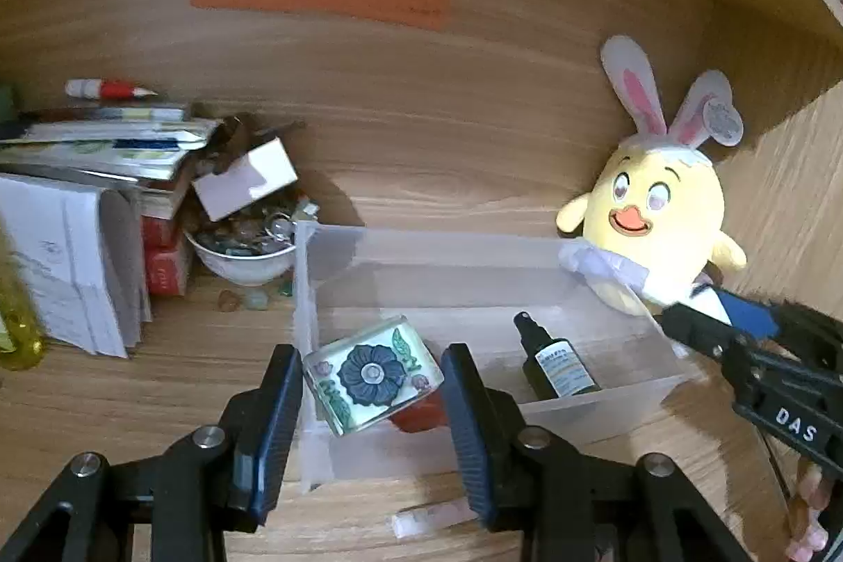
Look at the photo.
- If the green bottle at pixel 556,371 were picked up and set down at the small flower-patterned box at pixel 371,375, which way would it have moved across the image: left or right?
= left
- Does the small flower-patterned box at pixel 371,375 measure under 8 cm across? (yes/no)
= yes
- Moving the green bottle so it sits at the small flower-patterned box at pixel 371,375: farther from the camera, or closer to the camera?
= closer
